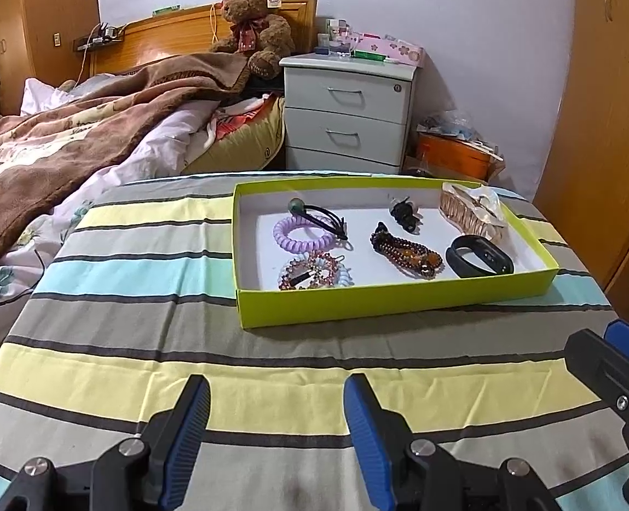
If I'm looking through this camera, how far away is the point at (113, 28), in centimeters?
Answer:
Roughly 137.1 cm from the viewpoint.
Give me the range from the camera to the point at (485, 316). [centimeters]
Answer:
Around 24.3 cm.
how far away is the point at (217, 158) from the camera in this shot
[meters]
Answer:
About 0.842 m from the camera.
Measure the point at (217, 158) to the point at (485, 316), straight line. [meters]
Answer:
Roughly 0.777 m.
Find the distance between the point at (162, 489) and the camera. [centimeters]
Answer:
Close to 5.6 cm.
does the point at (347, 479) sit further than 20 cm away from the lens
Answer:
No.
